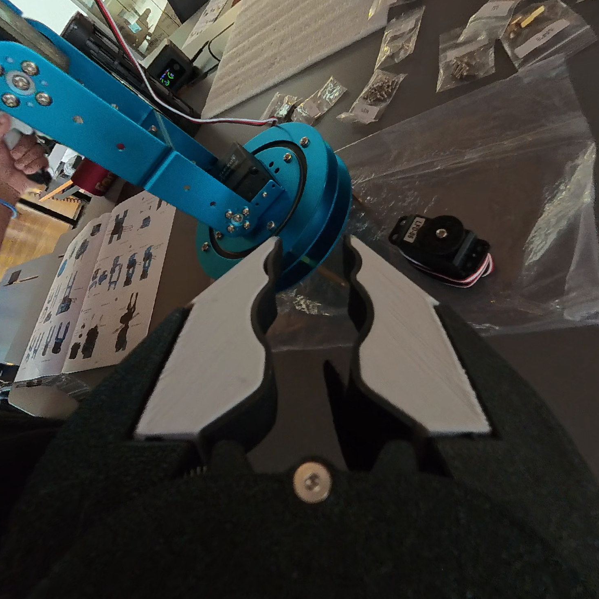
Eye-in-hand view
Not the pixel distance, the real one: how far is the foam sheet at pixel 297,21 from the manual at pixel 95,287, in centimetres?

48.8 centimetres

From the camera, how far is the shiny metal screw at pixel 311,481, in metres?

0.056 metres

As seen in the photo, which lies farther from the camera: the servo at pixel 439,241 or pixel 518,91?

Pixel 518,91

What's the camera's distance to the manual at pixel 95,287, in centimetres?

53.3 centimetres

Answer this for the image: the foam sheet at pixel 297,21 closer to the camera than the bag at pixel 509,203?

Nope

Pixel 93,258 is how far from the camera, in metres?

0.573 metres

